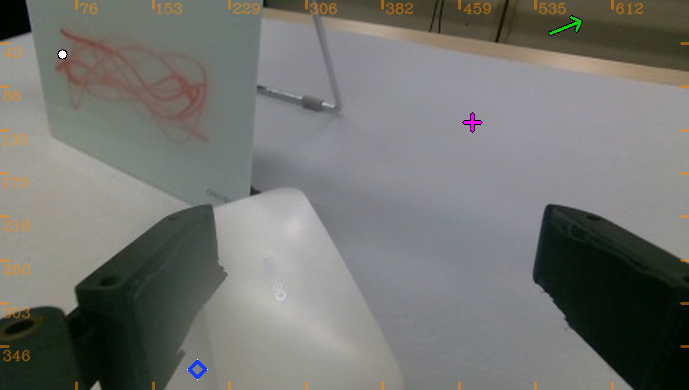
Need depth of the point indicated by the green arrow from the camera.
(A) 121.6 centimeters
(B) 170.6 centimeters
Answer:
(A) 121.6 centimeters
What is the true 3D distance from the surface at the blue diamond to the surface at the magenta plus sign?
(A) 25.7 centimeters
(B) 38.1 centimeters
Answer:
(A) 25.7 centimeters
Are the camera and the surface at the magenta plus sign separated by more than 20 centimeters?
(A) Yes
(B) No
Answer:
(A) Yes
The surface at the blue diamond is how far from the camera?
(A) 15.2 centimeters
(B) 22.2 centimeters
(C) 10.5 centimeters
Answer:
(A) 15.2 centimeters
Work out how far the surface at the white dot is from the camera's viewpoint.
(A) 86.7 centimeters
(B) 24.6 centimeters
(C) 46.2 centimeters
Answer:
(B) 24.6 centimeters
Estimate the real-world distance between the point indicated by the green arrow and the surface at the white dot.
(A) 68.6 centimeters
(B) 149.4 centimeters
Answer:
(B) 149.4 centimeters
